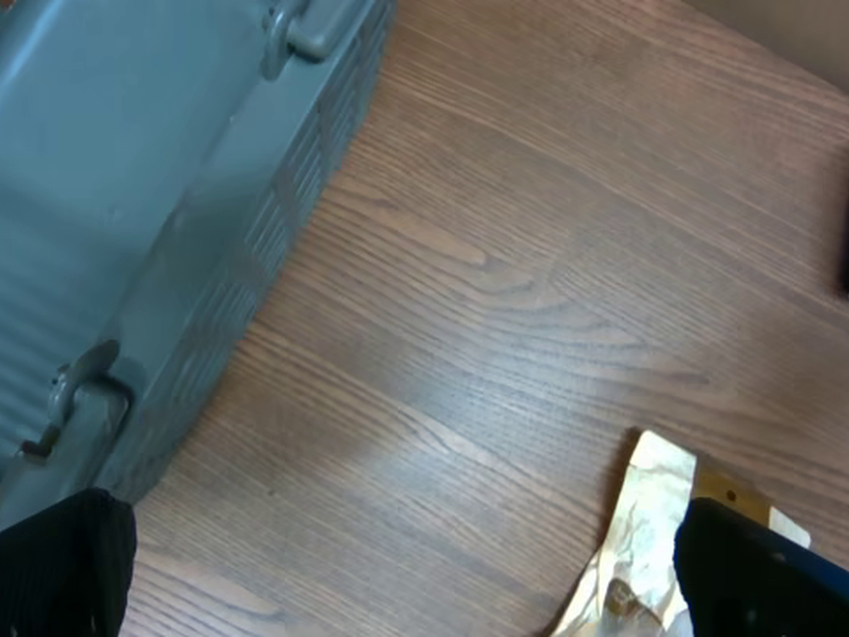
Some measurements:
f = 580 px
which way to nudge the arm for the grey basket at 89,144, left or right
left
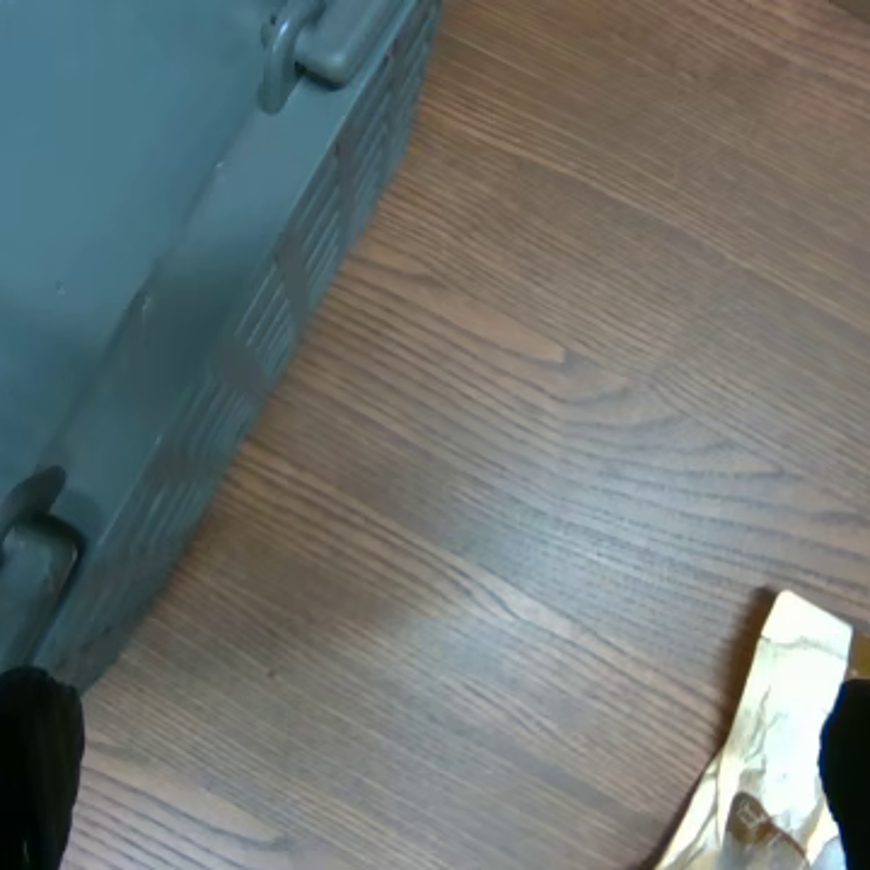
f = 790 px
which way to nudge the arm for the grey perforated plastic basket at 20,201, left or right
left
